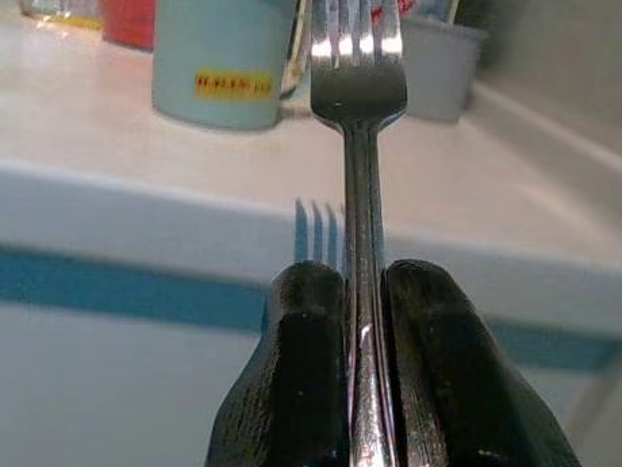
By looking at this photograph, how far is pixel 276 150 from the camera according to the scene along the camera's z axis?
1.007 feet

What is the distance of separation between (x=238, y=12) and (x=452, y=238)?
0.535 feet

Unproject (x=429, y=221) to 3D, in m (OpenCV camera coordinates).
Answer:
(0.055, -0.005, 0.255)

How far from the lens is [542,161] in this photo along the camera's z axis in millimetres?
379

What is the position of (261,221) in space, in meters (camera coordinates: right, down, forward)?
(-0.021, -0.005, 0.231)

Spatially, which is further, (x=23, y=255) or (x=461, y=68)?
(x=461, y=68)

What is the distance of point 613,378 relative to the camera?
288 millimetres

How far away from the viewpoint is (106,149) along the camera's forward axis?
0.26 m

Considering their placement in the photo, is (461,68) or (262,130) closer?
(262,130)

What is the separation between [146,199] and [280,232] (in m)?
0.06

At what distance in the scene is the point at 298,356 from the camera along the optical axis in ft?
0.22

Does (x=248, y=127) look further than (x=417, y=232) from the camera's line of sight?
Yes

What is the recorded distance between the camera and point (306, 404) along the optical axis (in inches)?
2.40

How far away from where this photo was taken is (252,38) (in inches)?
11.87

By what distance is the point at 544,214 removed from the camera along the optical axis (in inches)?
11.94

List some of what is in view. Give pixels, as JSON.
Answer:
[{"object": "grey mug", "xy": [440, 62]}]

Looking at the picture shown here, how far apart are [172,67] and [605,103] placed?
0.855 feet

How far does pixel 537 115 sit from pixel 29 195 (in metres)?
0.35
